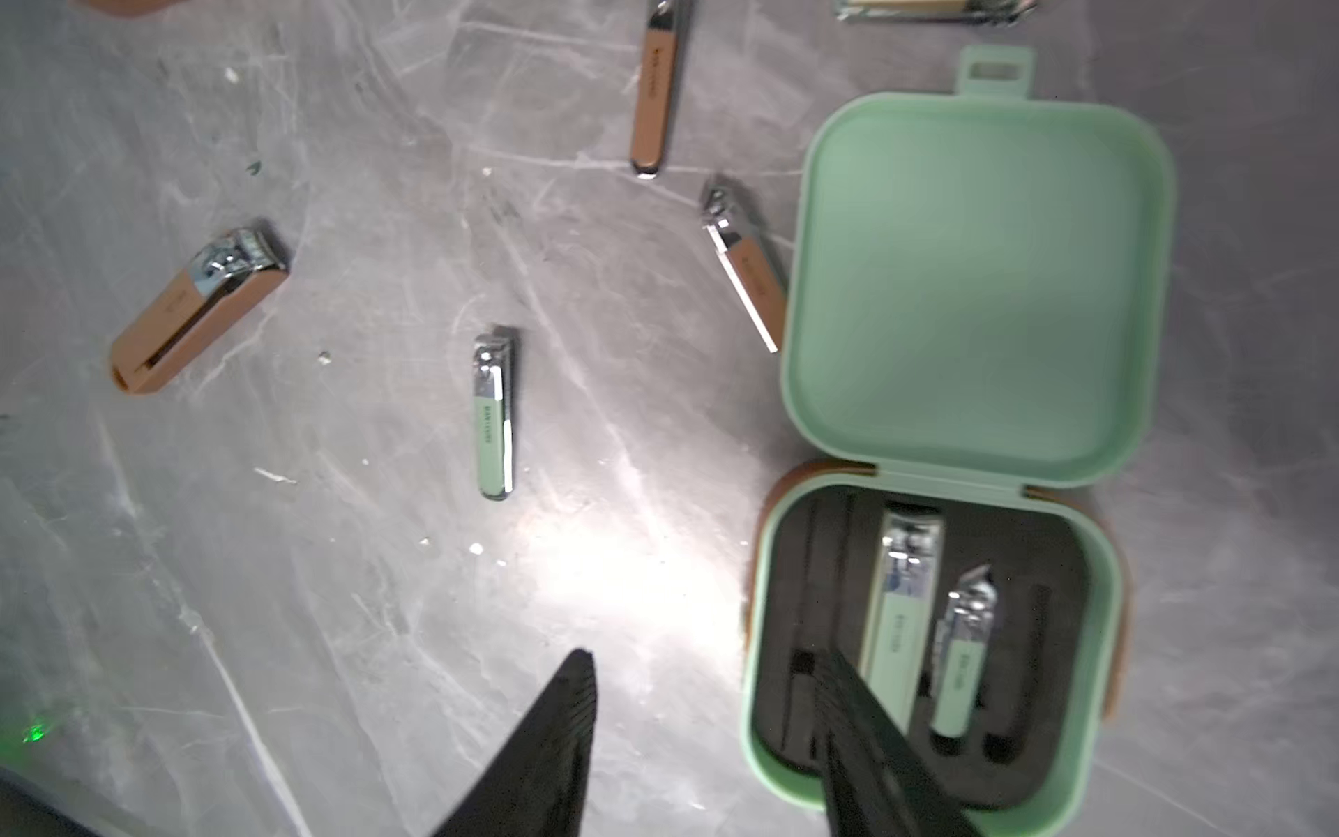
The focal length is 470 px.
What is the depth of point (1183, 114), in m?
0.142
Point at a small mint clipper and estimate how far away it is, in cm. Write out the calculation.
Pixel: (495, 347)
Edge pixels: (492, 499), (494, 333)
Apparent size = √((494 - 492)² + (499 - 333)²) = 166 px
Real size ≈ 5.8 cm
Distance = focal length × real size / apparent size = 470 × 5.8 / 166 = 16.4 cm
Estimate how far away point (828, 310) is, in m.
0.160
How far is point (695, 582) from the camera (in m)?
0.174
